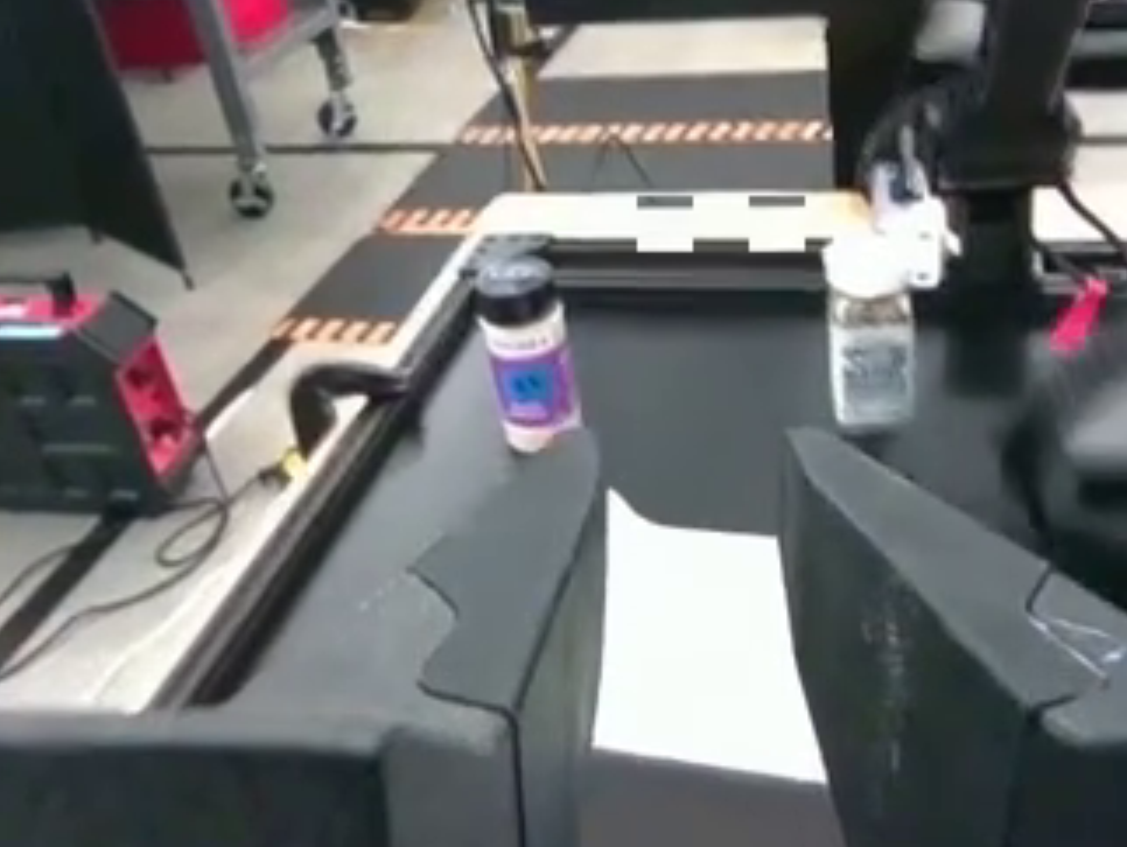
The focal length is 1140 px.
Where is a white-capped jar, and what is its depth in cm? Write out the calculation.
Position in the image: (866, 264)
Edge pixels: (866, 235), (876, 427)
Size in the image = √((876 - 866)² + (427 - 235)²) = 192 px
Actual size ≈ 10.9 cm
Distance from the camera = focal length × actual size / size in the image = 1140 × 10.9 / 192 = 64.7 cm
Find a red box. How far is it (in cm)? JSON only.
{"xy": [141, 19], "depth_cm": 313.2}
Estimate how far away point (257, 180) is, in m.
3.184
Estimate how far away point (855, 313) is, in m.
0.611
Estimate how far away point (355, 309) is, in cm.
261.8
